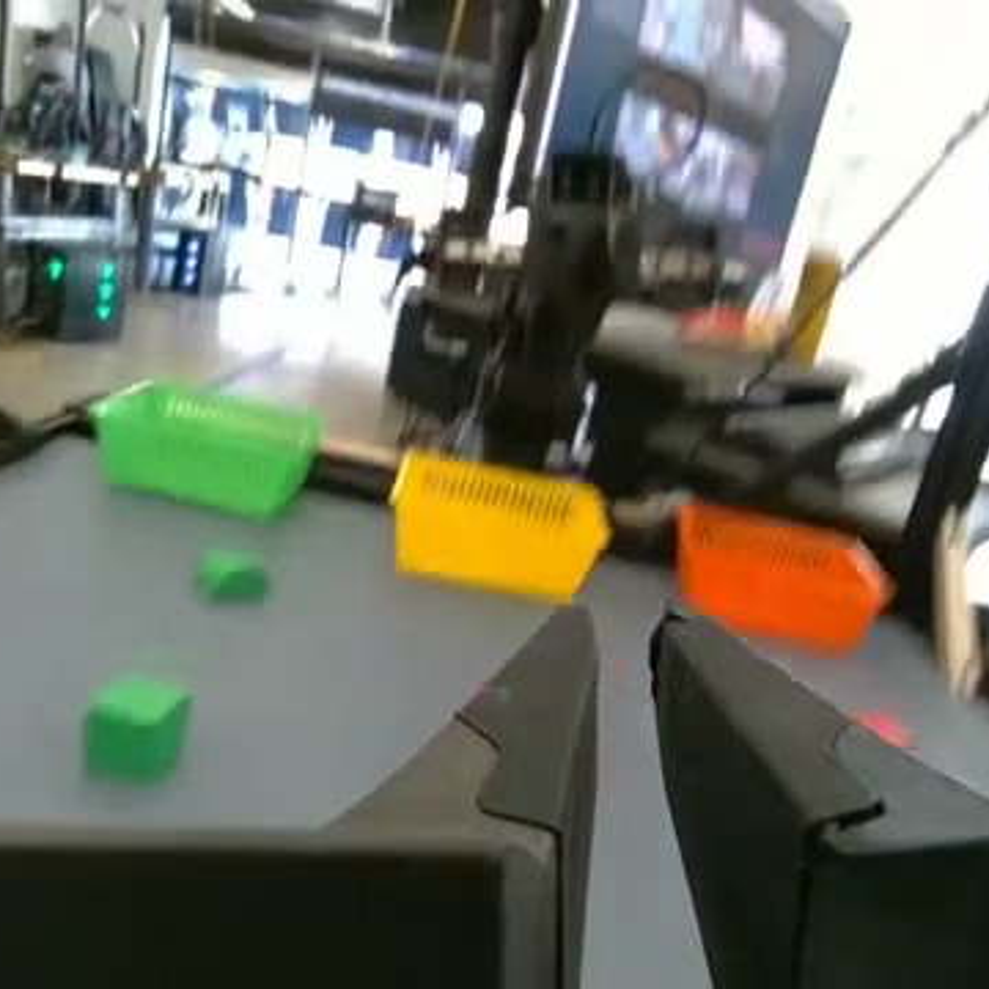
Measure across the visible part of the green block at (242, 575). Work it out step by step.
Real size ~ 3.9 cm
Endpoints: (199, 575), (267, 575)
Size in the image = 267 - 199 = 68 px
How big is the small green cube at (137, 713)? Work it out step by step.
Real size ~ 4.2 cm
Endpoints: (137, 677), (137, 781)
Size in the image = 781 - 677 = 104 px
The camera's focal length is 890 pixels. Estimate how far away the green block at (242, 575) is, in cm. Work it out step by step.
Distance = focal length * real size / size in the image = 890 * 3.9 / 68 = 51.0 cm
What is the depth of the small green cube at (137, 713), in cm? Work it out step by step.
Distance = focal length * real size / size in the image = 890 * 4.2 / 104 = 35.9 cm
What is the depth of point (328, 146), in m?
4.92
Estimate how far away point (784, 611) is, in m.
0.65
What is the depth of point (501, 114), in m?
1.01
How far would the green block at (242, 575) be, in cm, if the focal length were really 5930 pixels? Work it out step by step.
Distance = focal length * real size / size in the image = 5930 * 3.9 / 68 = 340.1 cm
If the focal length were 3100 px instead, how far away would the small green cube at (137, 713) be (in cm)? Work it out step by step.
Distance = focal length * real size / size in the image = 3100 * 4.2 / 104 = 125.2 cm
